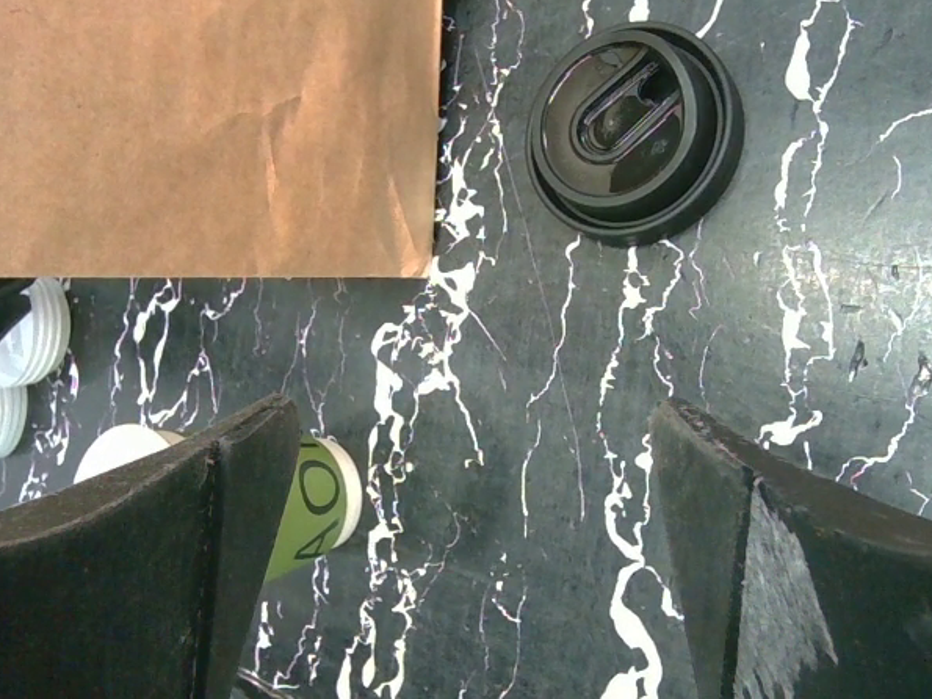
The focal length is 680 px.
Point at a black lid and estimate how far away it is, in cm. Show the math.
Position in the image: (635, 127)
Opposite edges: (586, 232), (686, 33)
Apparent span = √((686 - 586)² + (232 - 33)²) = 223 px
Actual span ≈ 8.7 cm
Distance from the camera = focal length × actual span / apparent span = 680 × 8.7 / 223 = 26.5 cm
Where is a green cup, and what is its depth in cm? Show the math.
Position in the image: (321, 511)
Opposite edges: (307, 565), (339, 445)
Apparent span = √((339 - 307)² + (565 - 445)²) = 124 px
Actual span ≈ 6.1 cm
Distance from the camera = focal length × actual span / apparent span = 680 × 6.1 / 124 = 33.5 cm
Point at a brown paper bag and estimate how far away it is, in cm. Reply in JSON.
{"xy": [132, 112], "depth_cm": 20.6}
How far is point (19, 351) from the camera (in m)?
0.494
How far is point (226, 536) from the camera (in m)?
0.110
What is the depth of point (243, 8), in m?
0.229
